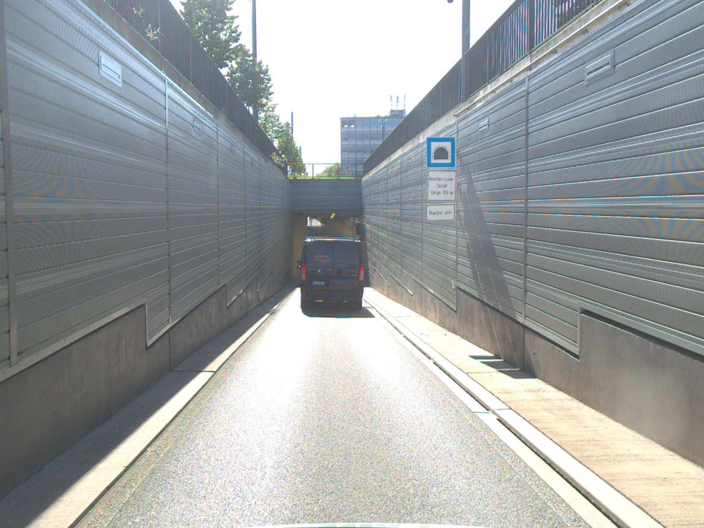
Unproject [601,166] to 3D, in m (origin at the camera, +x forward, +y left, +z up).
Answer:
(7.20, -2.51, 0.93)

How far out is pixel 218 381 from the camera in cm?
908

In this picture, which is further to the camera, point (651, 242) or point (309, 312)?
point (309, 312)

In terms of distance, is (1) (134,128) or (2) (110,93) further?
(1) (134,128)

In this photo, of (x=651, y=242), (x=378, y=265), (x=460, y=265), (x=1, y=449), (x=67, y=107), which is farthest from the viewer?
(x=378, y=265)

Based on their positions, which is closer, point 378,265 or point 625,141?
point 625,141

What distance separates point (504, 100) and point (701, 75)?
558cm

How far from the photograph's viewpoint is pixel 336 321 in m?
18.1

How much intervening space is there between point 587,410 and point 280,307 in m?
16.4

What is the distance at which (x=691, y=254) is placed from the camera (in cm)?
552

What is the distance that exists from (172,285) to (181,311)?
0.69 m

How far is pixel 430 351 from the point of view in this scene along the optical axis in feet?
39.9

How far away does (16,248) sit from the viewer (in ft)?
15.0

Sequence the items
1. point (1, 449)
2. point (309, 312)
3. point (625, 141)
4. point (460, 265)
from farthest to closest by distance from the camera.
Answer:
point (309, 312) > point (460, 265) > point (625, 141) > point (1, 449)

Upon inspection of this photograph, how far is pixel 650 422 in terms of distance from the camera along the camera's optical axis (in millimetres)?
6212

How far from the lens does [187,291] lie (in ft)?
35.1

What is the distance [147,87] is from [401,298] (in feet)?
58.3

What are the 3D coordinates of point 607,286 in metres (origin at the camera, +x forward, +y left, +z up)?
(7.10, -2.54, -0.21)

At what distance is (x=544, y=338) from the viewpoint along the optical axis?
9106 millimetres

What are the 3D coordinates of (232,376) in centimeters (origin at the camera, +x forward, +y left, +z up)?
(945, 160, -144)

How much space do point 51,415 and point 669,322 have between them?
16.1 ft

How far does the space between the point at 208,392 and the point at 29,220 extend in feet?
12.7

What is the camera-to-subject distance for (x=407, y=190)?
903 inches
